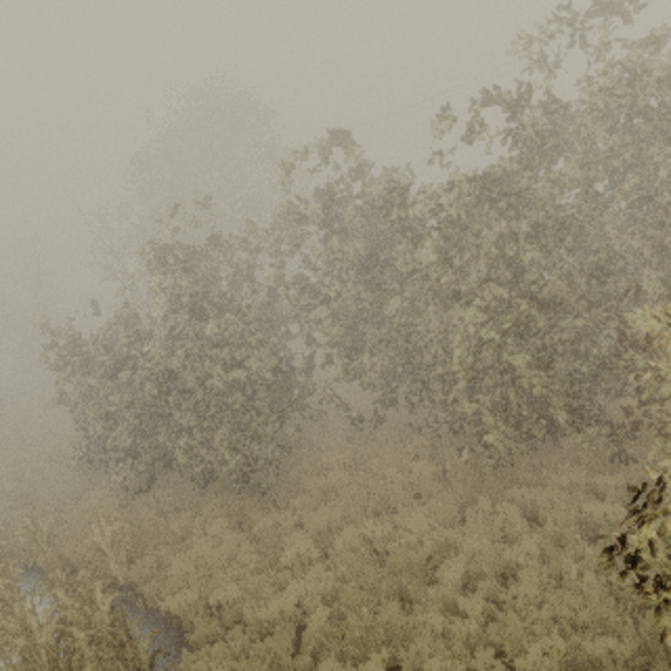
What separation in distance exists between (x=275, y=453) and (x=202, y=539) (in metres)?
2.28

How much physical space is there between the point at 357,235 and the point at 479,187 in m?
4.33

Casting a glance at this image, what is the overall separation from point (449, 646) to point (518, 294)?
4.90m

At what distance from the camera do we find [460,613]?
33.0ft

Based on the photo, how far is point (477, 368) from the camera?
40.9 ft

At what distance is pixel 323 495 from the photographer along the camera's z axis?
14533 millimetres

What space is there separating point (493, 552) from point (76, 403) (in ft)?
49.6

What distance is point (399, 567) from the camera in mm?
10764

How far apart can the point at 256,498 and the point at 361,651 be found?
5.79 meters

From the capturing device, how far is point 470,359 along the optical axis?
11912 millimetres

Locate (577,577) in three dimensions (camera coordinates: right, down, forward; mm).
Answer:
(3095, 3165, 10181)

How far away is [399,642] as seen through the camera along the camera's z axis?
9.43 m

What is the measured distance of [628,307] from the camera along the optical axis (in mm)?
12578

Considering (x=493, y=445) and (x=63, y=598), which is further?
(x=493, y=445)

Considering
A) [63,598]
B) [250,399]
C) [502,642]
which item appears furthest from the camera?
[250,399]

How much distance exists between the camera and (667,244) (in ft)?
39.8

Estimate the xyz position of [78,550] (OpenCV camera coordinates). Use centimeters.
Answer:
(-558, 461, 1427)

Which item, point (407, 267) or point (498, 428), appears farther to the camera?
point (407, 267)

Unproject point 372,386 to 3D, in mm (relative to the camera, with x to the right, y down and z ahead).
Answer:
(766, 1204, 17321)

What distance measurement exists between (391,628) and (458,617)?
35.8 inches

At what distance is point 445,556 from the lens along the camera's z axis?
11582 millimetres

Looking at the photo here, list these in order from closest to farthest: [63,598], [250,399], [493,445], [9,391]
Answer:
[63,598] < [493,445] < [250,399] < [9,391]

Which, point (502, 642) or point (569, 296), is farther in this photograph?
point (569, 296)
